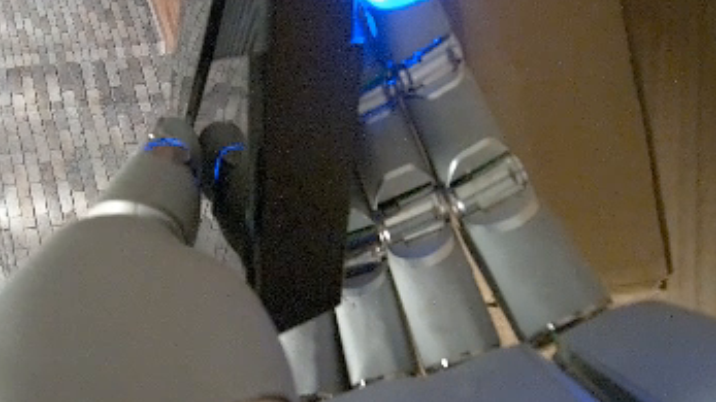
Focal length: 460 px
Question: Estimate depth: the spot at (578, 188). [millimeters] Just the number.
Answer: 194

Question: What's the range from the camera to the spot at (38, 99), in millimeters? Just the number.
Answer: 553

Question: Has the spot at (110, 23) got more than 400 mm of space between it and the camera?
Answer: Yes.

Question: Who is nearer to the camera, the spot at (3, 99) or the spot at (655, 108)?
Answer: spot at (655, 108)

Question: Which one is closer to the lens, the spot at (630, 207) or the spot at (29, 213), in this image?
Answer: spot at (630, 207)

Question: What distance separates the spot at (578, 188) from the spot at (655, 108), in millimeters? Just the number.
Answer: 31

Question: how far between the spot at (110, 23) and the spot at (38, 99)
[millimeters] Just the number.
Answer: 134

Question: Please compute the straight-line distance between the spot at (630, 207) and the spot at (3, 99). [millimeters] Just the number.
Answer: 675

